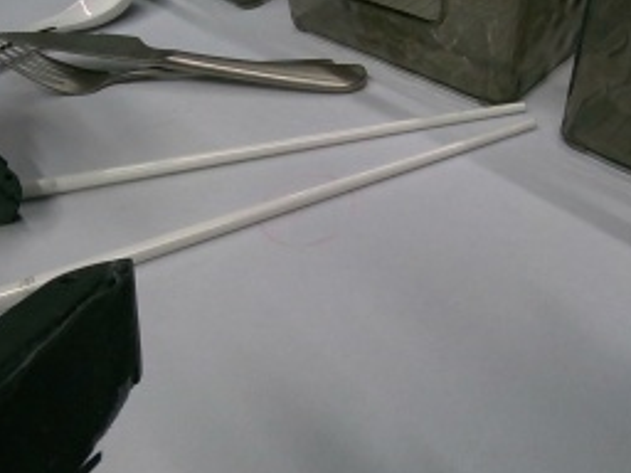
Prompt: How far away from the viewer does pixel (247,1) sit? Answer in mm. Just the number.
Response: 341

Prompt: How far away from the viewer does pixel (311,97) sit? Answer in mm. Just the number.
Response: 267

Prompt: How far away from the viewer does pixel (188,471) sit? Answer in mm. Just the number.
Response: 155

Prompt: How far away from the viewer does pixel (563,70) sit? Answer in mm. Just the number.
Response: 246

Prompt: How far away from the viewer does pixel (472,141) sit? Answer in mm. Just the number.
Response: 223

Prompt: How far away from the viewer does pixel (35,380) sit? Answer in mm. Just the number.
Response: 63

